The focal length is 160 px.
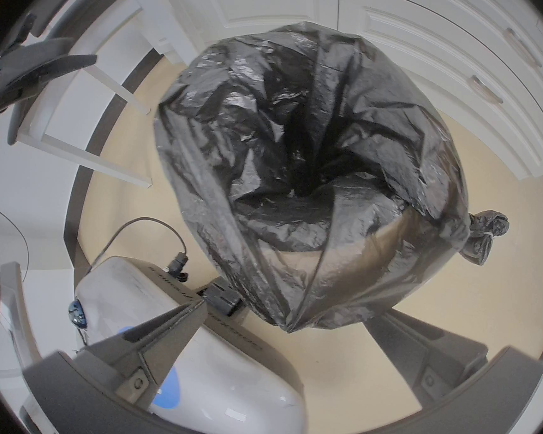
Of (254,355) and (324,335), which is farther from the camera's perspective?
(324,335)

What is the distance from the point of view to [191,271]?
38.0 centimetres

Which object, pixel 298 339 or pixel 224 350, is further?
pixel 298 339

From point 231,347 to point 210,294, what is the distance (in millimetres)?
120

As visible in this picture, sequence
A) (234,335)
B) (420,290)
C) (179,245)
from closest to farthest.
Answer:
(234,335) → (420,290) → (179,245)

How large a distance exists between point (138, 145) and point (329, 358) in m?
0.92

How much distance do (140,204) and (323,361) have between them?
2.236ft

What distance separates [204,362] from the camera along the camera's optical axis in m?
0.10

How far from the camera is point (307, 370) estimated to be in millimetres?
289

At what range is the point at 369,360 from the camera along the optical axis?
0.26m

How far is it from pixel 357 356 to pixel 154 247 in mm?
602

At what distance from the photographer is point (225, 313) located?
21.5cm

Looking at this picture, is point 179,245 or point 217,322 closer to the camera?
point 217,322

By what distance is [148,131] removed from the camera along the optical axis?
51.0cm

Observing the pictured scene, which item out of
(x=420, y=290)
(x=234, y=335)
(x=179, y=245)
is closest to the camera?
(x=234, y=335)

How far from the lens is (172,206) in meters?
0.41

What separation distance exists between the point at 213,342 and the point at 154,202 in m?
0.45

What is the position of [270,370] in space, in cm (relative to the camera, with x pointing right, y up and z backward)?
(-0.3, -14.6, -11.8)

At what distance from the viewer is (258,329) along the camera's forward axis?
0.33 meters

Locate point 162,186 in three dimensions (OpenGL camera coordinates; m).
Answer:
(-0.323, 0.091, -0.429)

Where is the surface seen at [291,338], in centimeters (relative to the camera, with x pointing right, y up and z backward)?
(4.2, -27.3, -31.0)

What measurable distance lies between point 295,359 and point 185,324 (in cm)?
38.0

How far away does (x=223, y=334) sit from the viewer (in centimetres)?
13.7
